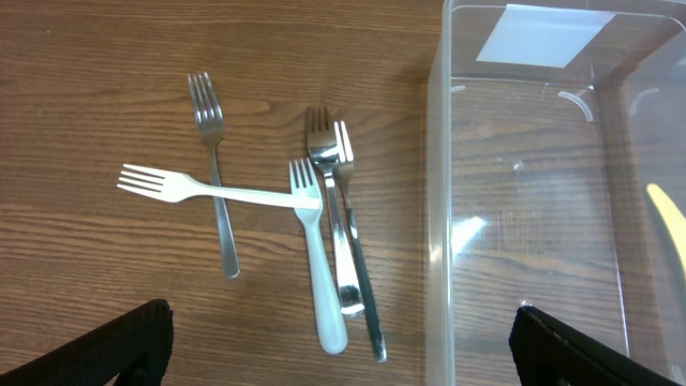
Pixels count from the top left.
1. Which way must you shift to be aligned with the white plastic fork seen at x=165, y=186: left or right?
Hmm, left.
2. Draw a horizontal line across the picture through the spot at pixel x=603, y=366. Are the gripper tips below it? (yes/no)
No.
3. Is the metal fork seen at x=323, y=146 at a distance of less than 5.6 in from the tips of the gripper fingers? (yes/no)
No.
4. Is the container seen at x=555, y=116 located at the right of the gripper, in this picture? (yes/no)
Yes.
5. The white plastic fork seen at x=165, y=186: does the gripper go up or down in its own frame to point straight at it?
It's down.
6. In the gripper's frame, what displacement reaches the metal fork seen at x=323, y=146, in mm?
Go 18 mm left, 25 mm down and 224 mm forward.
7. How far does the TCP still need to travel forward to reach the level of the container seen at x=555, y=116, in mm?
255 mm in the pointing direction.
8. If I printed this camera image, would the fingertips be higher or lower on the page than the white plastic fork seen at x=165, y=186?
In the camera image, the fingertips appear lower than the white plastic fork seen at x=165, y=186.
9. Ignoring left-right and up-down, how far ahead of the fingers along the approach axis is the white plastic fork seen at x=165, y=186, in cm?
20.6 cm ahead.
